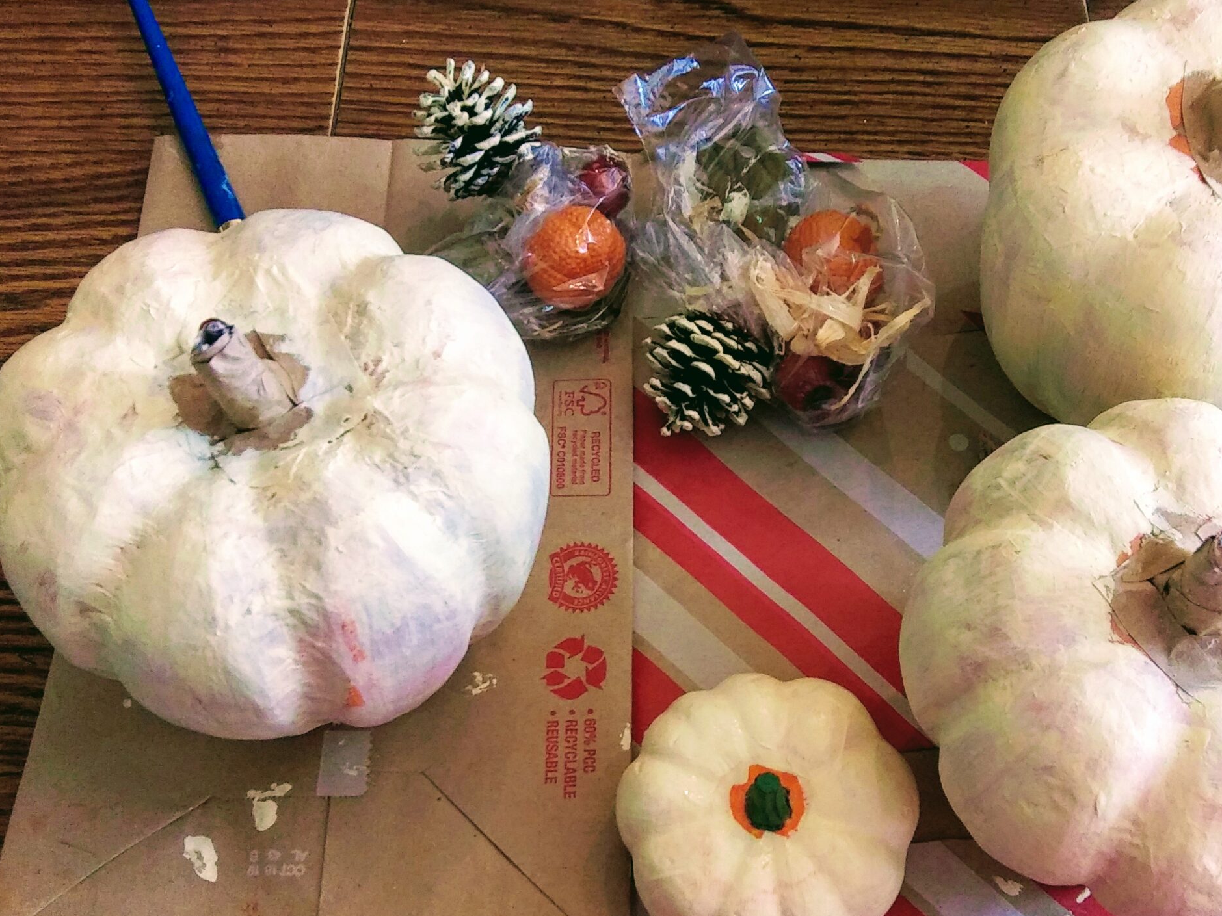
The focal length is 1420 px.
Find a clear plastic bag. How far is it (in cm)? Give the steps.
Position in the image: (761, 255)
Edge pixels: (681, 58), (831, 424)
Apparent span = sqrt((831 - 681)**2 + (424 - 58)**2) = 396 px
True span ~ 13.6 cm
Distance from the camera = focal length * true span / apparent span = 1420 * 13.6 / 396 = 48.8 cm
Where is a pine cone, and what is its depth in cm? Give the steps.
Position in the image: (473, 128)
Edge pixels: (462, 65), (485, 193)
Apparent span = sqrt((485 - 462)**2 + (193 - 65)**2) = 130 px
True span ~ 4.4 cm
Distance from the camera = focal length * true span / apparent span = 1420 * 4.4 / 130 = 48.1 cm
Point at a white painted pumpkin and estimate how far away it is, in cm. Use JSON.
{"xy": [253, 511], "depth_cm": 38.1}
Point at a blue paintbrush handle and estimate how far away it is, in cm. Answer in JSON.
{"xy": [183, 112], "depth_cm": 52.1}
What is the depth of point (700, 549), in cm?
48.1
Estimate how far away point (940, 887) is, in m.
0.44
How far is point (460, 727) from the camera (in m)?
0.45
